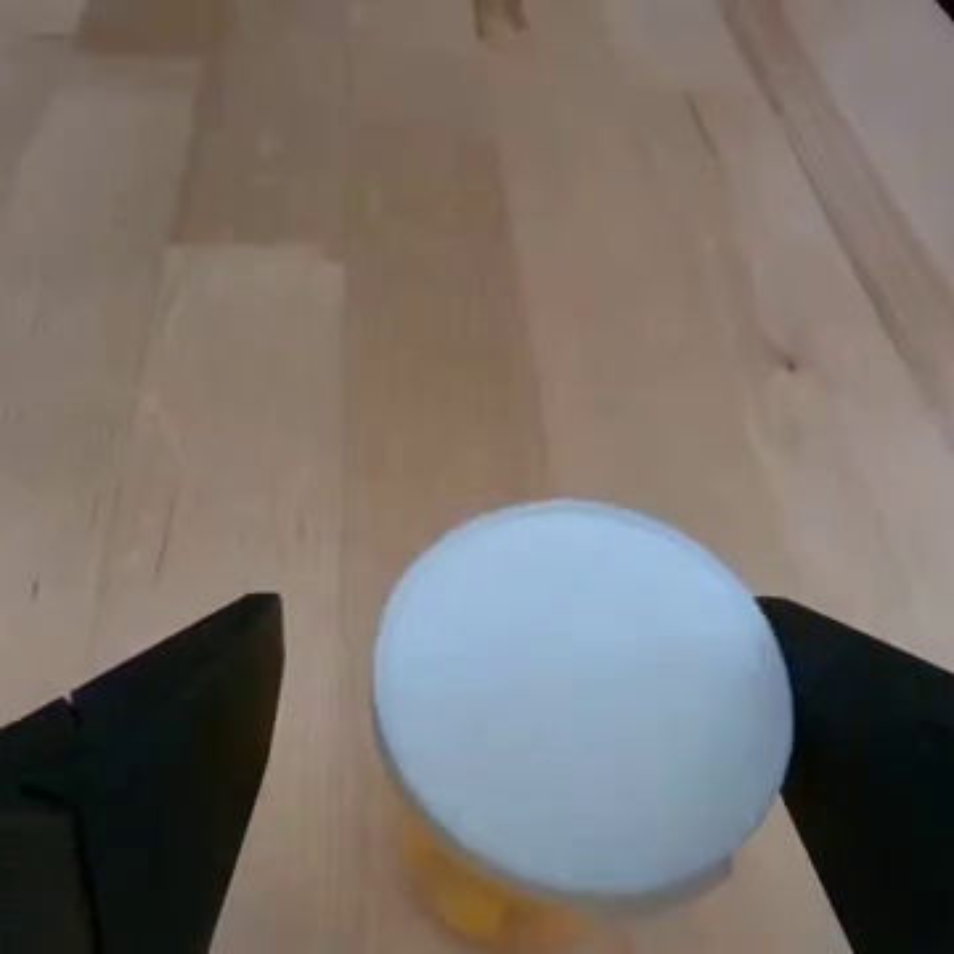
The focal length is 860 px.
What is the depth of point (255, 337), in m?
0.212
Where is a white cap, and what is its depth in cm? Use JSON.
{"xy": [581, 690], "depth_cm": 9.1}
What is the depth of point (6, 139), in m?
0.258
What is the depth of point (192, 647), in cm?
8.7
